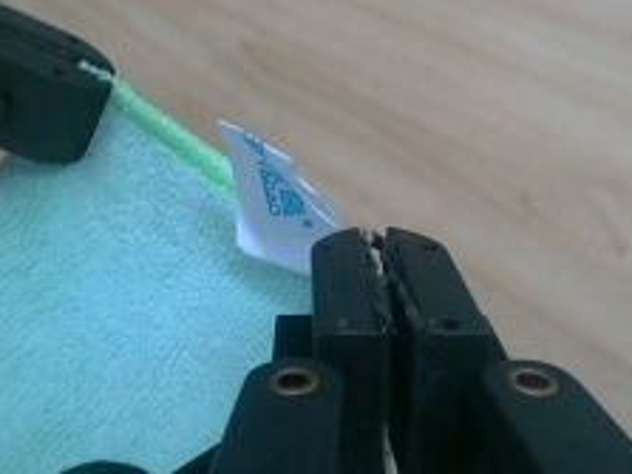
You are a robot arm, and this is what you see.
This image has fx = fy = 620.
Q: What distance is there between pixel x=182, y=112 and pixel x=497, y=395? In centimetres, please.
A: Roughly 17.7 centimetres.
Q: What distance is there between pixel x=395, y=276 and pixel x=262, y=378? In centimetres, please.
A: Roughly 3.0 centimetres.
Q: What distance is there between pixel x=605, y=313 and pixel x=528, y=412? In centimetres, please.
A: Roughly 10.1 centimetres.
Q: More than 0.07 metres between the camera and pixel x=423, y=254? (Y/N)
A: Y
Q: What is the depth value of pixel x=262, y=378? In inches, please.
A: I'd say 2.8 inches.
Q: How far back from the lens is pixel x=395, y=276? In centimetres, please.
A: The camera is 9.2 centimetres from pixel x=395, y=276.
